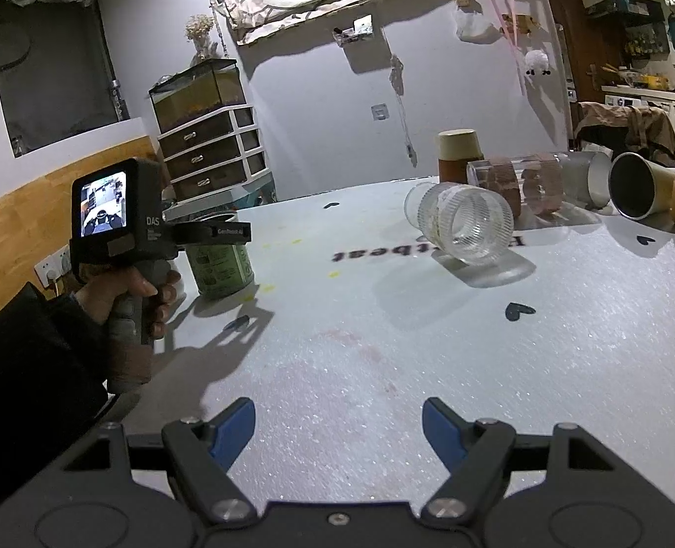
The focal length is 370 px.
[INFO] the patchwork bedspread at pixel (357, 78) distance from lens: not visible
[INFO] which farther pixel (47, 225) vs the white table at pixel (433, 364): pixel (47, 225)
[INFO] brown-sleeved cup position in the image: (457, 160)
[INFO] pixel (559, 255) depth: 12.4 inches
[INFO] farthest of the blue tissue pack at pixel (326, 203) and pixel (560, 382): not found
